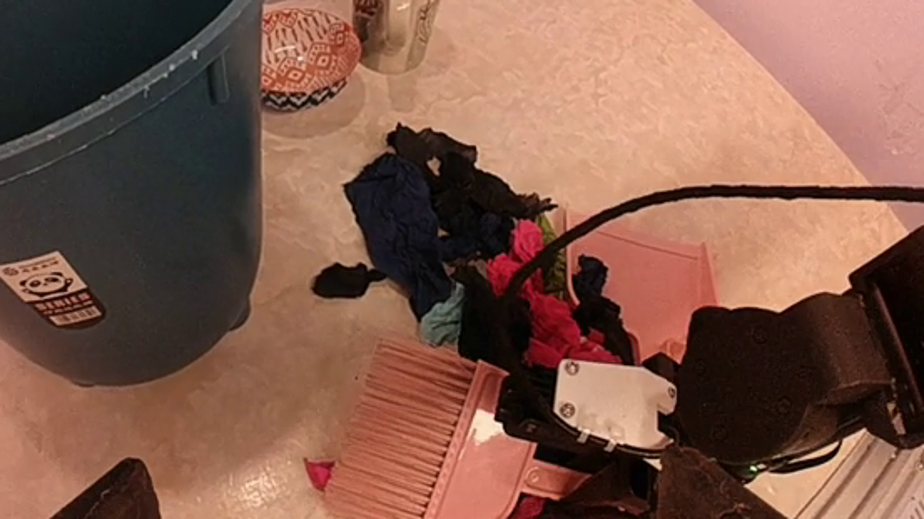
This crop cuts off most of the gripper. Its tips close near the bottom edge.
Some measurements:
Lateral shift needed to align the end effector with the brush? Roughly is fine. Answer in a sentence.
The lateral move that lines the hand up with the brush is 2 cm to the right.

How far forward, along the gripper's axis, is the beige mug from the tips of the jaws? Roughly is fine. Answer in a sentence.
Projected onto the approach axis, the distance from the fingertips to the beige mug comes to 44 cm.

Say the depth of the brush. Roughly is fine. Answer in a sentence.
The photo places the brush at a depth of 34 cm.

